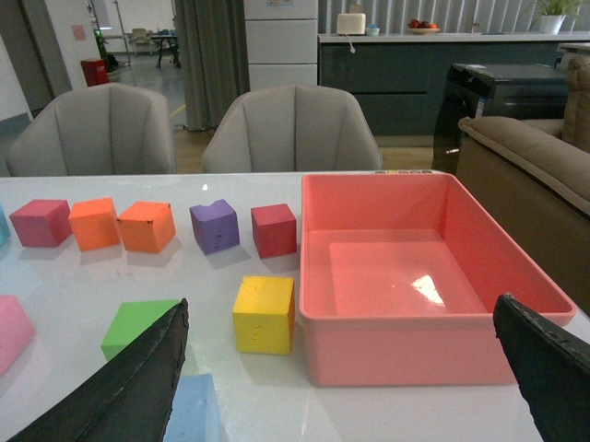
Is it point (507, 235) or point (426, 385) that's closer to the camera? Tell me briefly.
The closer one is point (426, 385).
Give me the range from the camera to point (169, 263). I need it in inches. A rough figure will do. Tell me briefly.
Looks like 22 in.
What's the camera's distance to point (564, 192)? I need it in inches. A rough figure will do. Tell me briefly.
42 in or so.
Calculate the distance from point (507, 235) to point (426, 385). I need it in inches. A rough figure will do. Tell me briefly.
About 8 in.
From this vantage point, how far off is point (163, 140)? I need it in inches. A rough figure will do. Tell me briefly.
It's roughly 39 in from the lens.
Camera-to-point (17, 146) range? I need it in inches. A rough figure will do. Tell me briefly.
Roughly 40 in from the viewpoint.
